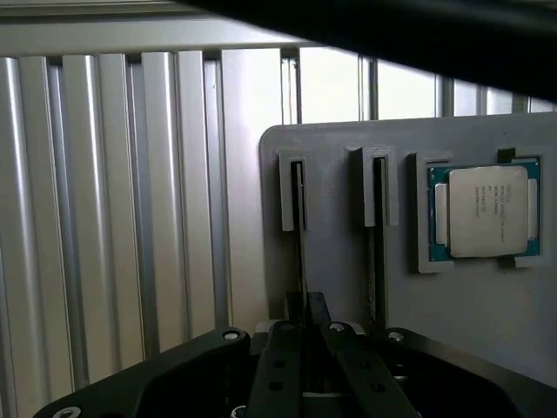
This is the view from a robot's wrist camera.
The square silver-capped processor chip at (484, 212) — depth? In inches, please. I'd say 6.3 inches.
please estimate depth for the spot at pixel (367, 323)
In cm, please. Looks like 17.7 centimetres.
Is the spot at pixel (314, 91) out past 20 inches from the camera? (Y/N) N.
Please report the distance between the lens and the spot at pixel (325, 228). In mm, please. Around 174 millimetres.
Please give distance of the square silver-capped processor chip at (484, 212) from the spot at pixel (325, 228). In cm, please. I'd say 7.4 centimetres.
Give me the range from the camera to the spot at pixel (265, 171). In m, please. Maybe 0.174 metres.
